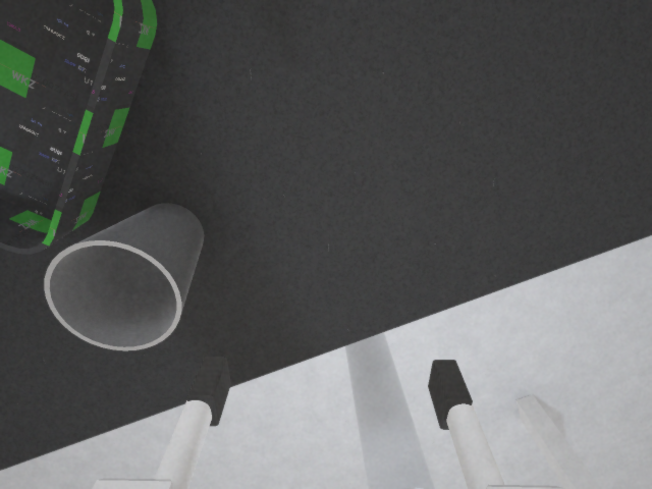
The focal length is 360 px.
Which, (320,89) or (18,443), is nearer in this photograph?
(320,89)

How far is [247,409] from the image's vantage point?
4.134 feet

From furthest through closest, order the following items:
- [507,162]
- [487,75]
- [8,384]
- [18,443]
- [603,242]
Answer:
[18,443] > [8,384] > [603,242] > [507,162] > [487,75]

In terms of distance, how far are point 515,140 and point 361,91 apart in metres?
0.135

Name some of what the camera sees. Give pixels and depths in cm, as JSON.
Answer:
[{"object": "cup", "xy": [126, 282], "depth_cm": 27.5}]

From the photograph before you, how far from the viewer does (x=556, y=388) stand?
131.1 cm

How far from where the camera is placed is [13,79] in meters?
0.254

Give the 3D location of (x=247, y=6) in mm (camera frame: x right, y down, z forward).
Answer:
(-54, -164, 247)

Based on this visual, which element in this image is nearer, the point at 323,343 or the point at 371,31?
the point at 371,31

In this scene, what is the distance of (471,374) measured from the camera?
1.256 meters

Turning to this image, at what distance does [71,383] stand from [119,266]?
0.631 ft

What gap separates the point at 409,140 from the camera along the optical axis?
291 millimetres

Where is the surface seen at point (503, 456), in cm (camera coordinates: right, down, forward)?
(72.0, 86.0, 145.5)

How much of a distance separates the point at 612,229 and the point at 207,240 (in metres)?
0.374

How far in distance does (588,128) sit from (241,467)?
1545 millimetres

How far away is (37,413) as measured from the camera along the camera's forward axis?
1.272ft

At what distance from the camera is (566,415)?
4.507 feet

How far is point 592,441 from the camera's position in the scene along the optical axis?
1.449m
